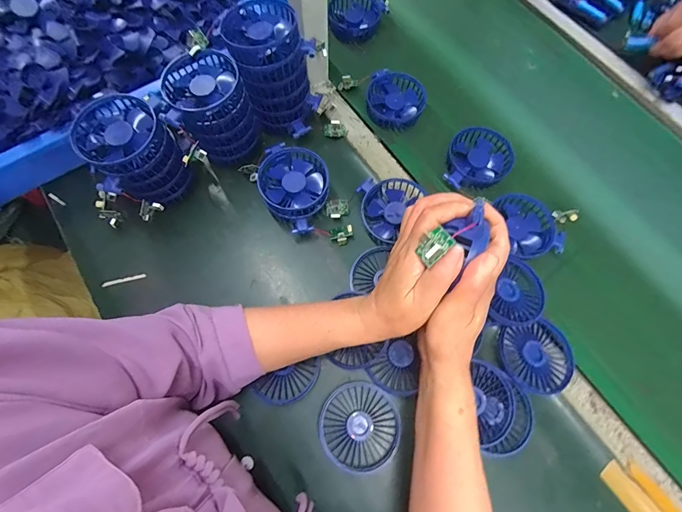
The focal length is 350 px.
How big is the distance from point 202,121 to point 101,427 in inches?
12.71

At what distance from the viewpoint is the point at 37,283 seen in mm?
825

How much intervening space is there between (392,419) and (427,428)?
92mm

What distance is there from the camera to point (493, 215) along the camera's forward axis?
1.026 ft

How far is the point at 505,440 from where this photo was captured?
39.4 centimetres

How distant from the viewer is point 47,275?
83.1cm

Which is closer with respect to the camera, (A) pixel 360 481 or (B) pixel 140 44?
(A) pixel 360 481

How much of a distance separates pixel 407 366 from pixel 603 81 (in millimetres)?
550

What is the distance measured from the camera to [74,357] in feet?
0.77

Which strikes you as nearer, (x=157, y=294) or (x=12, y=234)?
(x=157, y=294)

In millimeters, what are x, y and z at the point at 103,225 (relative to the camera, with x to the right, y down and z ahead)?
(-313, -41, 462)

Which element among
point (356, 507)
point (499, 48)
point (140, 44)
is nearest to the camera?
point (356, 507)

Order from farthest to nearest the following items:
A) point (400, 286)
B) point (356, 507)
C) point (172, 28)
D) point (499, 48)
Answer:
1. point (499, 48)
2. point (172, 28)
3. point (356, 507)
4. point (400, 286)

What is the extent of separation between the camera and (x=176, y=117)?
1.292 feet

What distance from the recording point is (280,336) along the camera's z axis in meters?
0.35

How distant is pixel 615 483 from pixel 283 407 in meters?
0.36

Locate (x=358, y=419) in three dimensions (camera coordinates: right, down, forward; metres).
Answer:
(0.020, 0.183, 0.405)

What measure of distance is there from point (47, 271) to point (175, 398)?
76.6 centimetres

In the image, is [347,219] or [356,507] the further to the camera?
[347,219]

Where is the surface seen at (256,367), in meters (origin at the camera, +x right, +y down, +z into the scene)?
(-0.086, 0.113, 0.365)

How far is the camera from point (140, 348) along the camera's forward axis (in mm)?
289

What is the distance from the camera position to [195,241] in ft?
1.58

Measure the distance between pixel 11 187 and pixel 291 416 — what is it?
46.2cm
